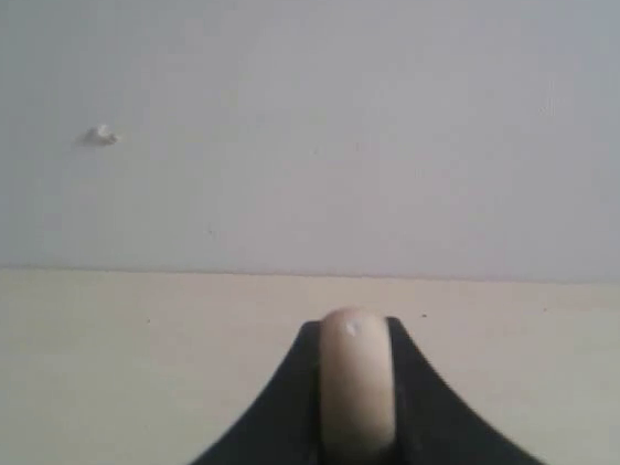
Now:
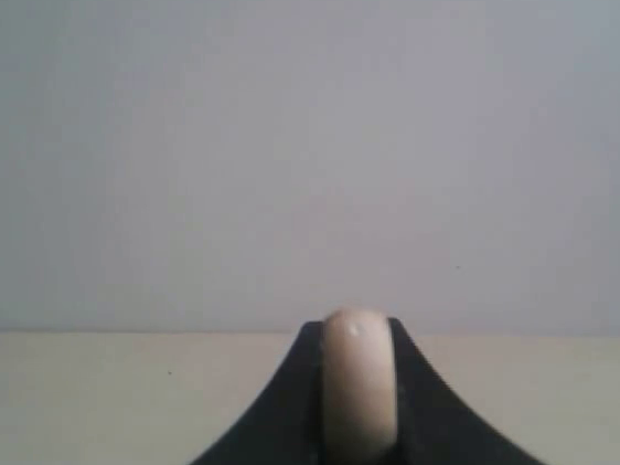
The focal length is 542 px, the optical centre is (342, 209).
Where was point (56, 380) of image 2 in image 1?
[309, 314]
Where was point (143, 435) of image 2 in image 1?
[440, 366]
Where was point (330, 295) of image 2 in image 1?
[560, 231]
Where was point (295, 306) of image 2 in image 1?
[521, 243]
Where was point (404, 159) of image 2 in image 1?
out of view
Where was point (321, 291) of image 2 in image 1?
[552, 226]
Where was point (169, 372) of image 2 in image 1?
[417, 307]
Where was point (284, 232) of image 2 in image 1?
[528, 162]
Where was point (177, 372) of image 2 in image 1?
[425, 307]
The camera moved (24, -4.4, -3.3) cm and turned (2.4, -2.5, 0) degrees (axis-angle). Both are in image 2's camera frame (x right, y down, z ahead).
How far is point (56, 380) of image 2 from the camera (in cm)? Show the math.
In image 1: (309, 314)
Lens distortion: small
Corrected for the turn = (309, 314) rotated by (-2.4, 2.5, 0) degrees = (333, 338)
Parallax in x = 333 - 56 = 277 px
Pixels from centre = 333 - 342 = -9 px
Depth = (focal length · move right - pixels from centre · move ahead) / parallax = (542 · 24 - (-9) · (-3.3)) / 277 = (13008 - 29.7) / 277 = 12978.3 / 277 = 46.9 cm
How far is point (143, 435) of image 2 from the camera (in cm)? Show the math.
In image 1: (440, 366)
Lens distortion: small
Corrected for the turn = (440, 366) rotated by (-2.4, 2.5, 0) degrees = (466, 392)
Parallax in x = 466 - 143 = 323 px
Pixels from centre = 466 - 342 = 124 px
Depth = (focal length · move right - pixels from centre · move ahead) / parallax = (542 · 24 - 124 · (-3.3)) / 323 = (13008 - (-409.2)) / 323 = 13417.2 / 323 = 41.5 cm
